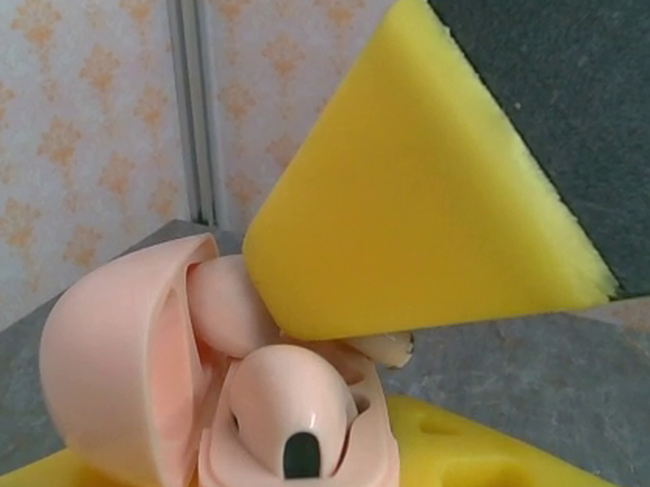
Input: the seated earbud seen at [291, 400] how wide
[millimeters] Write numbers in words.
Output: thirteen millimetres
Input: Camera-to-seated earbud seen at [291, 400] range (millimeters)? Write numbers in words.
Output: fifty-seven millimetres
